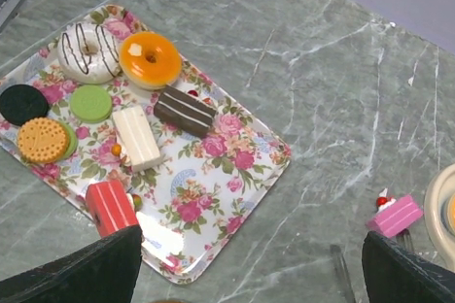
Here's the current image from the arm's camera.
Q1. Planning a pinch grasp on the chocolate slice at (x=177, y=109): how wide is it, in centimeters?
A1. I'd estimate 3.8 cm.

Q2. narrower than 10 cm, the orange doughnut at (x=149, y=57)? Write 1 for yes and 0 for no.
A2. 1

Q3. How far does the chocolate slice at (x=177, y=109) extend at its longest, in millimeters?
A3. Around 66 mm, longest side.

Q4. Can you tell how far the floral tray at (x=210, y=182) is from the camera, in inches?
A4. About 17.6 in.

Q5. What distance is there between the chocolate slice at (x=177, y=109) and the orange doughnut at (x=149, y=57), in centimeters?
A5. Around 7.2 cm, point to point.

